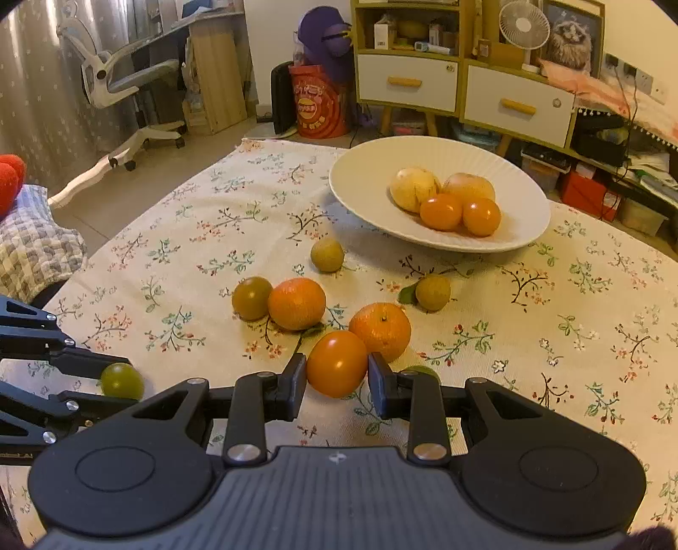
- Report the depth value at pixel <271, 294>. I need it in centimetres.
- 20.8 centimetres
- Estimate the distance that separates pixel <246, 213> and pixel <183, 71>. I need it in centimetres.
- 159.8 centimetres
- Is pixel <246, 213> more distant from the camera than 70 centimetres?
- No
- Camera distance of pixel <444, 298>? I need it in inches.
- 8.3 inches
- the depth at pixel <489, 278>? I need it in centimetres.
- 22.9 centimetres
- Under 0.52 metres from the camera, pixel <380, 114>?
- No
